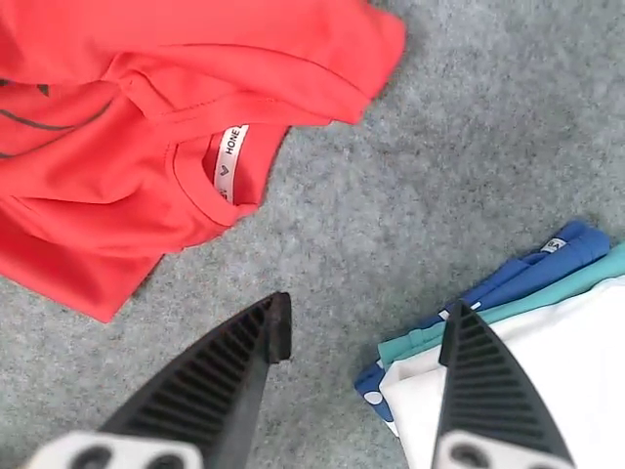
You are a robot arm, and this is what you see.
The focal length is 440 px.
What's the length of the vector from the surface at x=535, y=255 to the surface at x=94, y=122? Use mm. Just the number.

251

For this image, determine the depth of the surface at x=535, y=255. Use mm. Just the number.

261

How far would I have to move to get from the surface at x=562, y=291 to the surface at x=565, y=33 in a straight line? Use mm. Just the number.

140

